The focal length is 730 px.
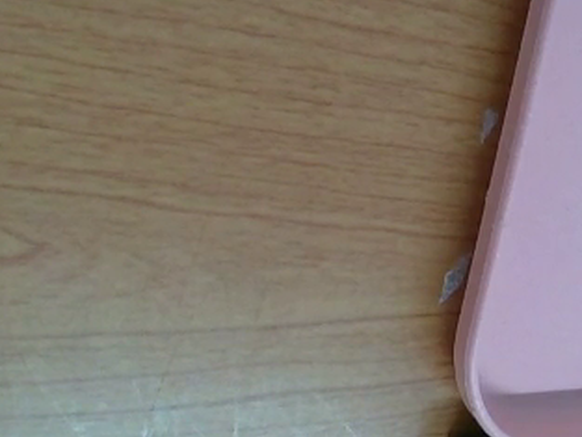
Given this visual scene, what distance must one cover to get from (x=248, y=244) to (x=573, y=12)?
96 mm

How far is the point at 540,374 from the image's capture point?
0.199m

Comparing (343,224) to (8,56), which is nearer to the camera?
(8,56)

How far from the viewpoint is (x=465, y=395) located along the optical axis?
177mm

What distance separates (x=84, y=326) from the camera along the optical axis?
14.6 centimetres

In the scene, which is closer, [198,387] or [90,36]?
[90,36]

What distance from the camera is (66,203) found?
0.139 metres

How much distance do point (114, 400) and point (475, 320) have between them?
8.5 centimetres

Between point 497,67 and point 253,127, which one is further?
point 497,67

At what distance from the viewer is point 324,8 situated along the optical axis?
0.149 meters

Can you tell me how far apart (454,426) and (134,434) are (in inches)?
3.43

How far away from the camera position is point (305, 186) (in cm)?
15.8

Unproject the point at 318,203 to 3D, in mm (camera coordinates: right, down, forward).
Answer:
(6, -3, 160)

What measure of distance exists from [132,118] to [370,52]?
5.2 cm

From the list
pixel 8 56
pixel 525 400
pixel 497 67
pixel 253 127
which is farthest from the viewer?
pixel 525 400

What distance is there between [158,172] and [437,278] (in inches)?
2.95

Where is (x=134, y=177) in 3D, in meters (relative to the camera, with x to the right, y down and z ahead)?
(-0.030, -0.008, 0.143)

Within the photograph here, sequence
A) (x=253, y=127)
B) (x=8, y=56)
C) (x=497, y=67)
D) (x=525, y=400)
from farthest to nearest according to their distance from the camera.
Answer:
(x=525, y=400) → (x=497, y=67) → (x=253, y=127) → (x=8, y=56)

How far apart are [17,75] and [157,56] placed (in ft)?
0.082

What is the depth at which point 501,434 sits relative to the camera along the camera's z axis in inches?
7.14

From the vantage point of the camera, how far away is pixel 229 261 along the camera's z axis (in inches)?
6.10

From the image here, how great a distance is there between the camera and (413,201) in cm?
17.0

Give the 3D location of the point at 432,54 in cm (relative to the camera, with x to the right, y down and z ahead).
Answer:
(3.2, -3.6, 16.3)
